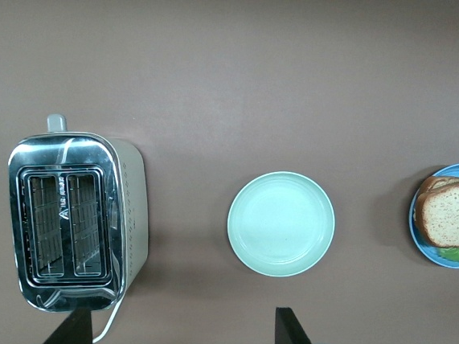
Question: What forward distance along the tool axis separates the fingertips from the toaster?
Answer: 11.3 inches.

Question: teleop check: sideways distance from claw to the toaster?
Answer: Left 6.7 inches.

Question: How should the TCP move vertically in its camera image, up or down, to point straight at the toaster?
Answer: Up.

